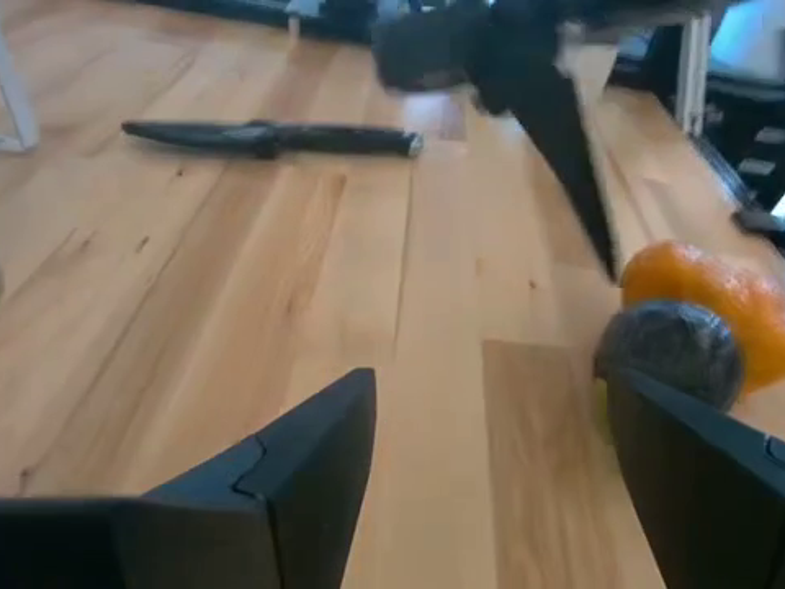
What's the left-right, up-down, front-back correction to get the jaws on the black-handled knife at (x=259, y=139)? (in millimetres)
142 millimeters left, 35 millimeters up and 274 millimeters forward
